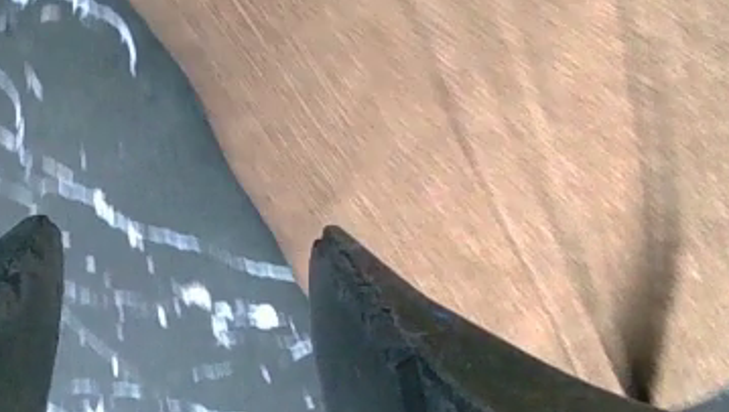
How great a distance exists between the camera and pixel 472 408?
2.91 inches

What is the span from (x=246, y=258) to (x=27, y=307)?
0.365 ft

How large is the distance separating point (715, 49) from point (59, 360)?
0.178 meters

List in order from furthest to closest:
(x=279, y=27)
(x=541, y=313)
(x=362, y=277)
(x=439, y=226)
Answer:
(x=541, y=313)
(x=439, y=226)
(x=279, y=27)
(x=362, y=277)

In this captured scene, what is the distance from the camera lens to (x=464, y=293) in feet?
0.782

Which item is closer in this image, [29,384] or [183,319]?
[29,384]

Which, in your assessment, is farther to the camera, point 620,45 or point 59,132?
point 620,45

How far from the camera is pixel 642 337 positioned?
0.915 feet

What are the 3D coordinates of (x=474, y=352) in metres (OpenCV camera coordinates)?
(0.010, 0.014, 0.093)

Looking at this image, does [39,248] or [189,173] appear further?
[189,173]

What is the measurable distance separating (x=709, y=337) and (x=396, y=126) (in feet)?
0.448

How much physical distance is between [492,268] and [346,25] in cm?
8.4

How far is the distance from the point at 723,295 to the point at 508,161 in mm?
95

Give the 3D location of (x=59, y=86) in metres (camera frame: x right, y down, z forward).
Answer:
(-0.063, -0.025, 0.175)

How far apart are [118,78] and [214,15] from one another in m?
0.025

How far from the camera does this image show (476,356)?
0.092 meters

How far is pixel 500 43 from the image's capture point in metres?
0.197

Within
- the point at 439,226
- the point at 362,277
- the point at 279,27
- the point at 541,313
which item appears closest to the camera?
the point at 362,277

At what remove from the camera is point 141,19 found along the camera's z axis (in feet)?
0.562

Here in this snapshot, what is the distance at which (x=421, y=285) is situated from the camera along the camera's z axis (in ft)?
0.765

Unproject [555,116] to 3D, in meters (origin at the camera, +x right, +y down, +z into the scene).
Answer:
(0.043, -0.021, 0.214)

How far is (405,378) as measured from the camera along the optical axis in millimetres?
87

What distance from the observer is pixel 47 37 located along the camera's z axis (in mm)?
167
